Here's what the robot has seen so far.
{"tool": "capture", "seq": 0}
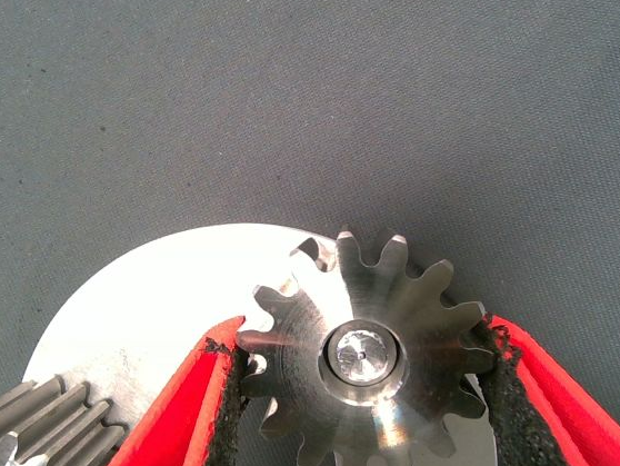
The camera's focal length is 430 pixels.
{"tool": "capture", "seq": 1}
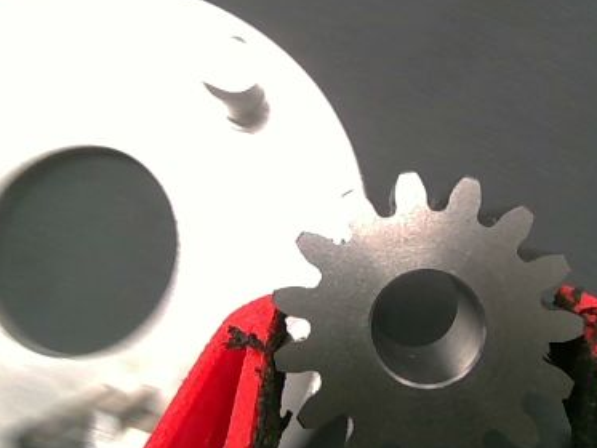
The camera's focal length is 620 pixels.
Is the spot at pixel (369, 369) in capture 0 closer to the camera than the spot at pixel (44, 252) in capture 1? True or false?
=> True.
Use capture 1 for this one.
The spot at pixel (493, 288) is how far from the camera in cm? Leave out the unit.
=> 7.8
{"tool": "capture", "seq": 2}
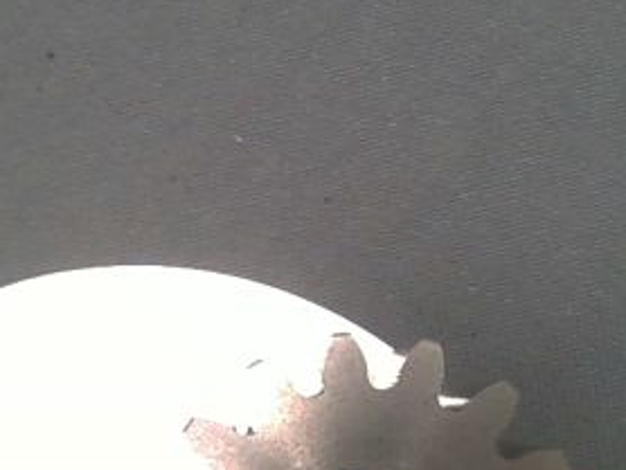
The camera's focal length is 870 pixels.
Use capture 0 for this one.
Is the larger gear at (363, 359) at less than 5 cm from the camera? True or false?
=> False.
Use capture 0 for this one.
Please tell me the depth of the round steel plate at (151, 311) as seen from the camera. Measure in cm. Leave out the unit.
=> 12.1
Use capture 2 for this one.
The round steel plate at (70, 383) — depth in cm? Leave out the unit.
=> 13.6
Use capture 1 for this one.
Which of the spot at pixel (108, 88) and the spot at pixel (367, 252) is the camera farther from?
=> spot at pixel (108, 88)
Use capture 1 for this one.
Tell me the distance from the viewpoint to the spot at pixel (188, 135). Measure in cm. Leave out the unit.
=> 16.6
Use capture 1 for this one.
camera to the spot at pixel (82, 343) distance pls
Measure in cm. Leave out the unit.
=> 16.9
